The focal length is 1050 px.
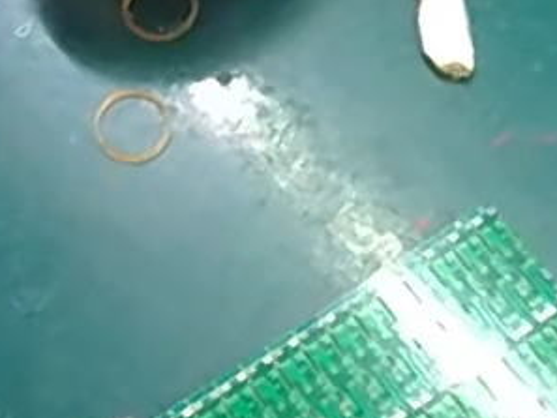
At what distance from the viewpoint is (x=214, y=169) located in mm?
396

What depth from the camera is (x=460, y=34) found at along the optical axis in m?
0.412

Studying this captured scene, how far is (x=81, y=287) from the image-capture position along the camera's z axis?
380 millimetres

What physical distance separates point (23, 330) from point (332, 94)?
148mm

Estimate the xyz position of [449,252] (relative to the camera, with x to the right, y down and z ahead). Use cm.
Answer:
(6.0, 1.5, 37.0)

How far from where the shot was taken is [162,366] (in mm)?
364

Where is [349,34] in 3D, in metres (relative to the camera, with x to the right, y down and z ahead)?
(0.028, -0.070, 0.418)

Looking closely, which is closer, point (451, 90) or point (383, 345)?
point (383, 345)

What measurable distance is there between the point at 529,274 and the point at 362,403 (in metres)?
0.075

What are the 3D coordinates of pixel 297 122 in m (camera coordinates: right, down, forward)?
(0.007, -0.033, 0.404)

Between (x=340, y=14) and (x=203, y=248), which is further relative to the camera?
(x=340, y=14)

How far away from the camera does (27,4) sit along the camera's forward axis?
42.7cm

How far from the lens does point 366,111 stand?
0.406 metres

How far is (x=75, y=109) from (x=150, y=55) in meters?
0.038

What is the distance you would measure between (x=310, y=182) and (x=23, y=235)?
0.109m

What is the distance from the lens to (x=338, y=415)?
347 millimetres

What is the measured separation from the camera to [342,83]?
0.411 meters

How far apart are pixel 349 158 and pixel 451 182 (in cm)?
3.9

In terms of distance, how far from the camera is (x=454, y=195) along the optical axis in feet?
1.281
